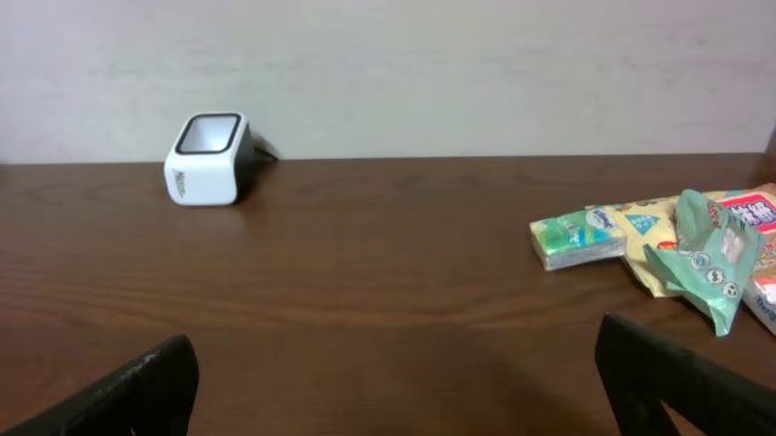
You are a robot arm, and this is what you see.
> I want to know how far the green packet at (705, 270) is from the camera.
The depth is 31 cm.
> Should the end effector go left or right so it's aligned with the green packet at (705, 270)?
I'd say right.
